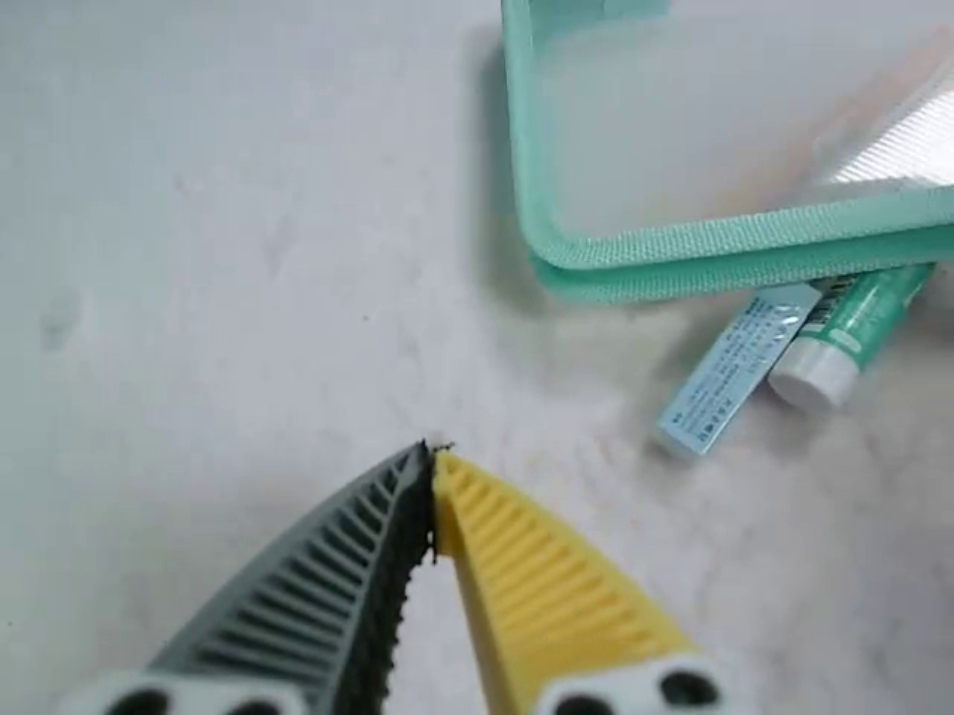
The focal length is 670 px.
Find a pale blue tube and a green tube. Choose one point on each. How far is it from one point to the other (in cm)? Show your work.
Pale blue tube: at (731, 377), depth ≈ 18.0 cm
Green tube: at (838, 340), depth ≈ 17.6 cm
Difference across the image ≈ 2.8 cm
Depth difference = 18.0 - 17.6 = 0.4 cm
Distance = √(difference across the image² + depth difference²) = √(2.8² + 0.4²) = 2.8 cm
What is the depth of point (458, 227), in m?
0.23
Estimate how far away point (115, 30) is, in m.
0.29
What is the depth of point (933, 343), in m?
0.19
